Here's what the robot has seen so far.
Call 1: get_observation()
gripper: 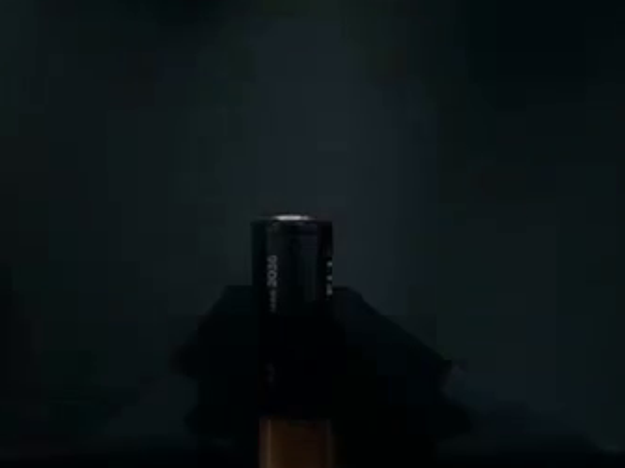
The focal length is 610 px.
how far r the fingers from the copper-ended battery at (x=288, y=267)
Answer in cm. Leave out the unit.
1.3
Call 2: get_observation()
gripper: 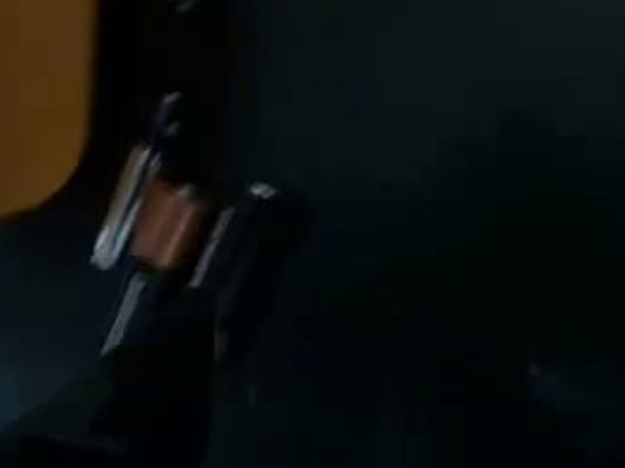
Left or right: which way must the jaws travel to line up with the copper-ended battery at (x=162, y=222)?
left
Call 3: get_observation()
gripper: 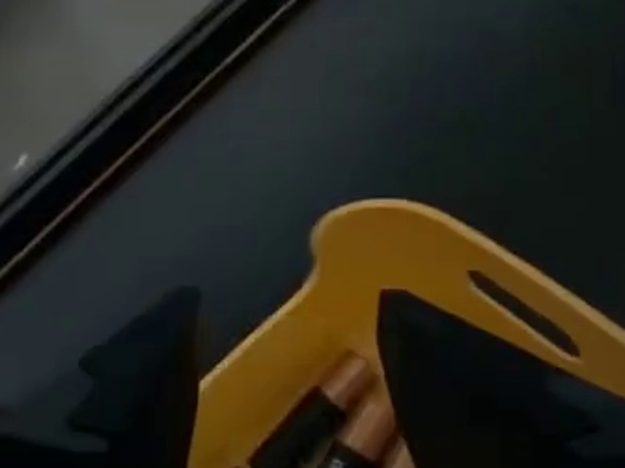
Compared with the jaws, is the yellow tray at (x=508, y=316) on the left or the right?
right
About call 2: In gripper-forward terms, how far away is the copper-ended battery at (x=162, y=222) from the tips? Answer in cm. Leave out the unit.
3.4
